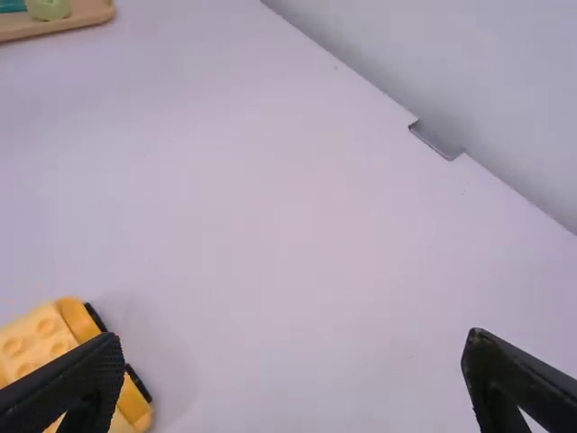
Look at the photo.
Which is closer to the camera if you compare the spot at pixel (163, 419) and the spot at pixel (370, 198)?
the spot at pixel (163, 419)
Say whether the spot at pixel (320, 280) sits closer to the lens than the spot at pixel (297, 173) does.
yes
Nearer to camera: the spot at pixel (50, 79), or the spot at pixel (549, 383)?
the spot at pixel (549, 383)
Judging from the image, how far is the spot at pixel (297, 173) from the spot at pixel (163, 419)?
225 mm
